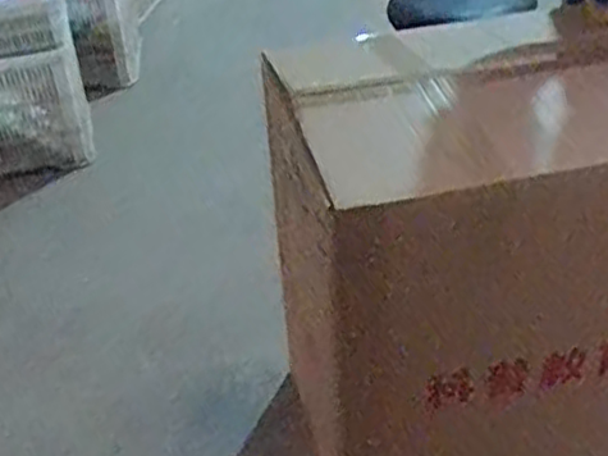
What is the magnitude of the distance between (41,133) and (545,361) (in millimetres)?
1731

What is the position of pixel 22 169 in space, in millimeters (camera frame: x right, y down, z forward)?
(-791, -162, 2379)

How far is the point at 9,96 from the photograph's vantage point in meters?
2.249

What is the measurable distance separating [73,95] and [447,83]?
68.94 inches

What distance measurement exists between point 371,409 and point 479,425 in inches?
5.59

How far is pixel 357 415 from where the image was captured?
1136 mm

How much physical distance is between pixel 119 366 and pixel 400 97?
0.941 m

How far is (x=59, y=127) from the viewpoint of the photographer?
94.11 inches

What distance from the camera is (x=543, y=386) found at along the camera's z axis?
3.562 feet

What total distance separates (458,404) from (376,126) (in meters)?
0.376

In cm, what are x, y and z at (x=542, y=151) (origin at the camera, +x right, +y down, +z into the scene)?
(27.7, -8.8, 99.7)

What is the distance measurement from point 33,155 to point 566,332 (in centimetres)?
176.0

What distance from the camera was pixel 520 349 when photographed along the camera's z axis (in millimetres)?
1063

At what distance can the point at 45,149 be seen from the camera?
2378 millimetres

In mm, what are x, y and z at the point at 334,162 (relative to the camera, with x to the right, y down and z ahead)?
(36, -78, 1019)

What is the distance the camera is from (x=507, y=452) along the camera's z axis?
44.30 inches

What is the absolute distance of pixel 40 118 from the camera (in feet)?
7.697

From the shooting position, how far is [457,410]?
1101mm
